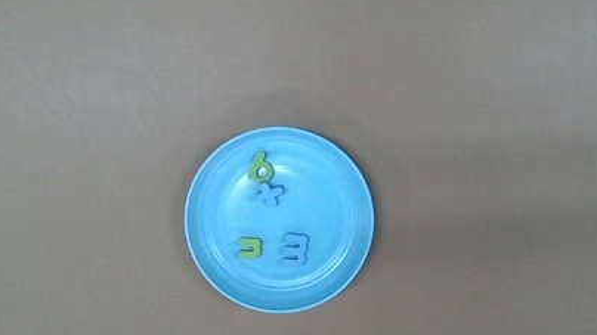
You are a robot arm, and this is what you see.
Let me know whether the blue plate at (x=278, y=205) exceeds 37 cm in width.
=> nope
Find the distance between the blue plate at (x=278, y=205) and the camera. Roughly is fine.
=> The camera is 25 in from the blue plate at (x=278, y=205).
